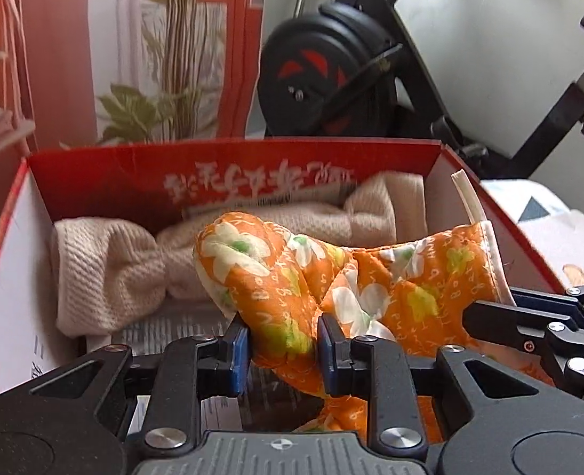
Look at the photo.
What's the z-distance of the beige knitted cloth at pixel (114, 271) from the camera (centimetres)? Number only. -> 22.6
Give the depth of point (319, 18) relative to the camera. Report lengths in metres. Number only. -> 0.951
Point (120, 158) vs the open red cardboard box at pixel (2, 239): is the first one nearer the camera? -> no
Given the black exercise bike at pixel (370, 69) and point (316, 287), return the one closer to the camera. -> point (316, 287)
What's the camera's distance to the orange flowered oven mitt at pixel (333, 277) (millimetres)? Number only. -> 188
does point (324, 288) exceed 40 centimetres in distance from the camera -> no
